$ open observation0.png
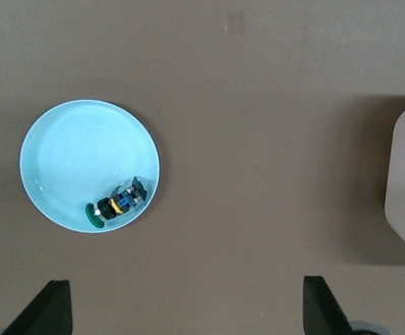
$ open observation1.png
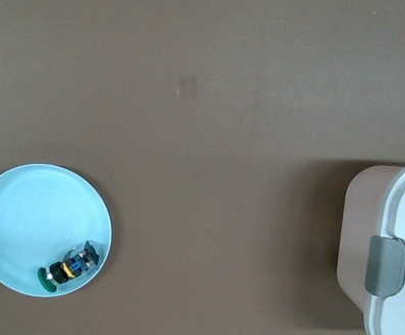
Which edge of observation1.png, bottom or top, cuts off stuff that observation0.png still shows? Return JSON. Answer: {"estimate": "bottom"}
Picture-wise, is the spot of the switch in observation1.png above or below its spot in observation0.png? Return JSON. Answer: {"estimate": "below"}
